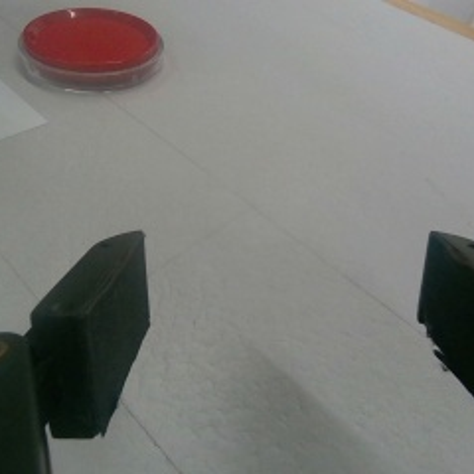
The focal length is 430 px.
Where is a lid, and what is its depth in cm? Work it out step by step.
Position in the image: (81, 40)
Edge pixels: (22, 40), (158, 40)
Size in the image = 158 - 22 = 136 px
Real size ≈ 7.4 cm
Distance = focal length * real size / size in the image = 430 * 7.4 / 136 = 23.4 cm
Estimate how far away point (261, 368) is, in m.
0.14
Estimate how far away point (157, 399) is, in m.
0.13
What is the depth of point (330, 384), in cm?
13.9
